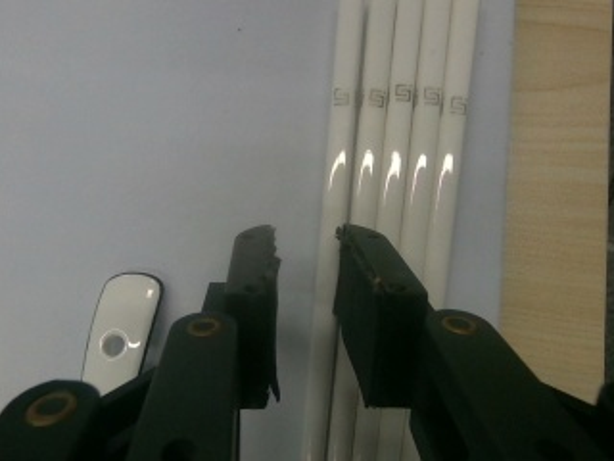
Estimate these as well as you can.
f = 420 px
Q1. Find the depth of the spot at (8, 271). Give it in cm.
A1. Maybe 12.1 centimetres.

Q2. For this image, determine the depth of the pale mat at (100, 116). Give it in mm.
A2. Looks like 128 millimetres.

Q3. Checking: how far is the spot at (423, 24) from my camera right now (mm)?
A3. About 123 millimetres from the camera.

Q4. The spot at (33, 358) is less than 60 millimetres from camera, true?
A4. Nope

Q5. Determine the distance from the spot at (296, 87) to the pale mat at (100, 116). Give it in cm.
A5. 6.3 centimetres

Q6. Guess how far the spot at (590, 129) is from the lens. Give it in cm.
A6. About 14.4 centimetres from the camera.

